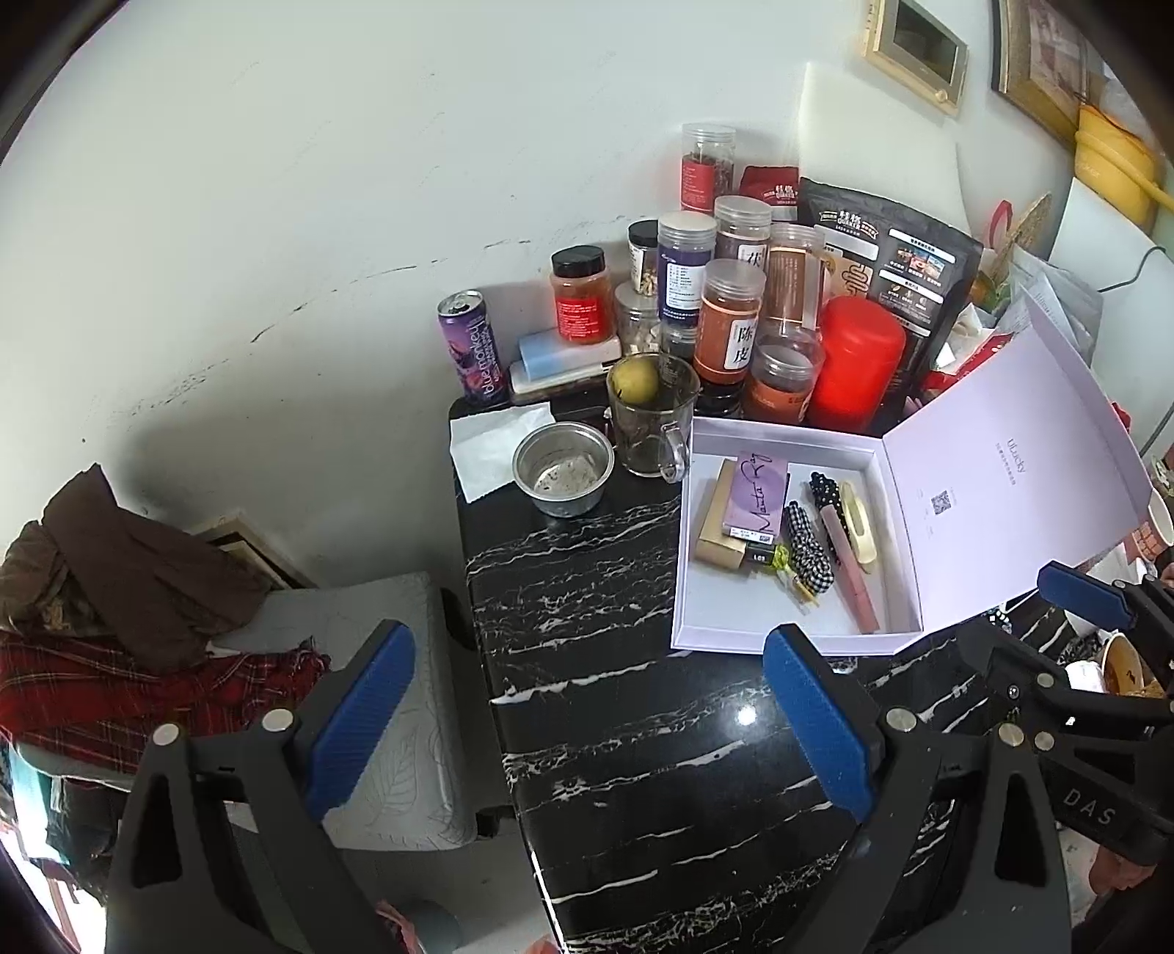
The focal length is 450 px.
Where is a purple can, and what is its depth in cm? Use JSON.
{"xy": [462, 312], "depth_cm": 44.8}
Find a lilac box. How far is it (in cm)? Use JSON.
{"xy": [947, 492], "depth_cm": 31.0}
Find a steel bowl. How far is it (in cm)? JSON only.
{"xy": [564, 465], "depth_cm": 48.4}
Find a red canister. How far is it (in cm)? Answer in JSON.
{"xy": [862, 336], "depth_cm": 37.8}
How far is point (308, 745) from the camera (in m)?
0.062
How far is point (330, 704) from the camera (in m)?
0.074
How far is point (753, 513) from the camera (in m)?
0.370
